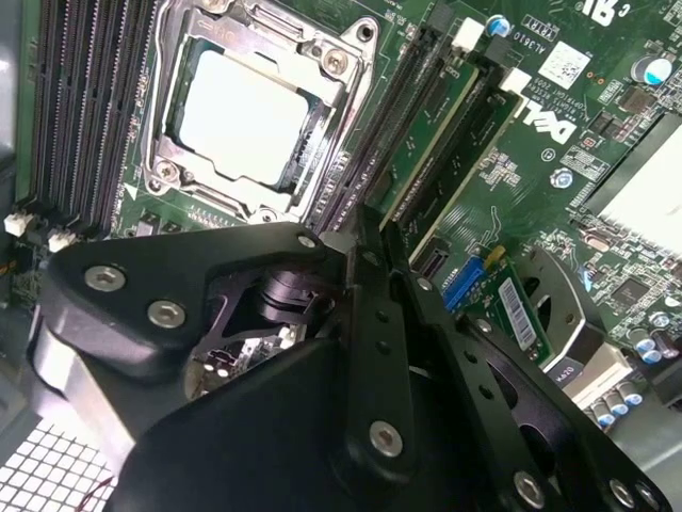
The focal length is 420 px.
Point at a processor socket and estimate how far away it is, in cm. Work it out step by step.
Location: (261, 93)
Edges: (153, 94), (351, 127)
Apparent size = sqrt((351 - 153)^2 + (127 - 94)^2) = 201 px
Actual size ≈ 7.7 cm
Depth = focal length * actual size / apparent size = 420 * 7.7 / 201 = 16.1 cm
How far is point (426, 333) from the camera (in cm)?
10.4
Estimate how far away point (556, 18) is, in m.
0.138
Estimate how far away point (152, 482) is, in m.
0.051
